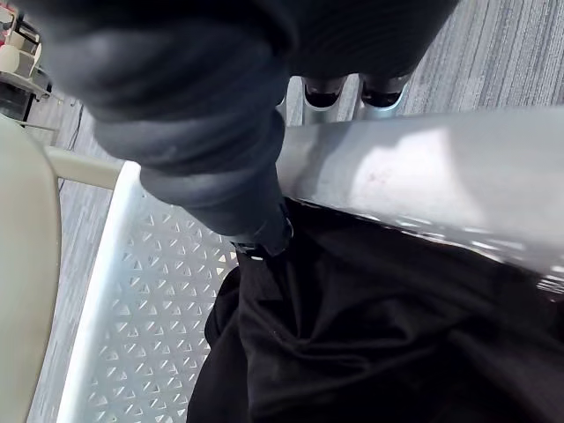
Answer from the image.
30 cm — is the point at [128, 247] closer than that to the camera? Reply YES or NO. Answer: YES
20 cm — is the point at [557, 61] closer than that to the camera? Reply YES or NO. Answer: NO
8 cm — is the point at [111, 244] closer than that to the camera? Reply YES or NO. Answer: NO
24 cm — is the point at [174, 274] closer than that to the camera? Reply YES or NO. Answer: YES
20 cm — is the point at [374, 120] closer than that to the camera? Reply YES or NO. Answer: YES
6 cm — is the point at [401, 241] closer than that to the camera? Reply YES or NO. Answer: NO
